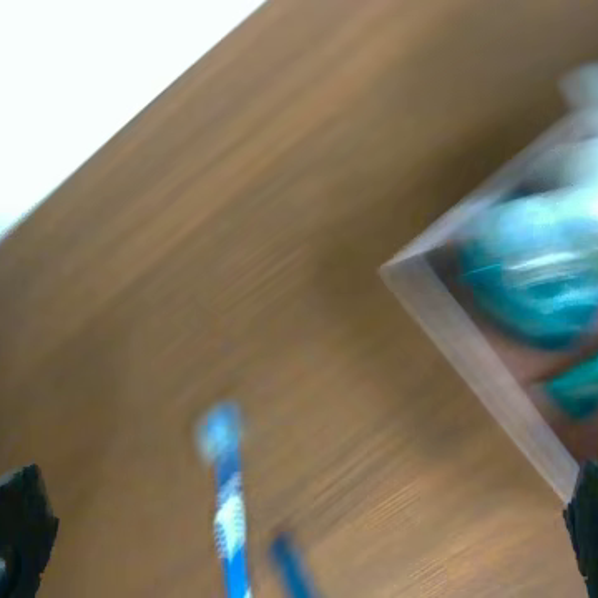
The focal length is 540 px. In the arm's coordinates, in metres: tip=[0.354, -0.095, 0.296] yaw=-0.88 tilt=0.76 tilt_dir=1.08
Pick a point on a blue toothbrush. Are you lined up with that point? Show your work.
Blue toothbrush: at (220, 426)
Where the gripper would land if lowered straight down: (461, 446)
Gap right in the picture ≈ -0.190 m
Gap up in the picture ≈ 0.013 m
Picture right, in the arm's axes = (cos(yaw), sin(yaw)) = (cos(-0.88), sin(-0.88)) = (0.637, -0.771)
Picture up, in the arm's axes = (-sin(yaw), cos(yaw)) = (0.771, 0.637)
Move = gap right × picture right + gap up × picture up = -0.190 × (0.637, -0.771) + 0.013 × (0.771, 0.637) = (-0.111, 0.155) m
Target = tip + move = (0.354, -0.095) + (-0.111, 0.155) = (0.243, 0.060) m
Length of the move = √((-0.111)² + 0.155²) = 0.191 m
Lined up (within 0.02 m)? 0.191 ≥ 0.02, so no
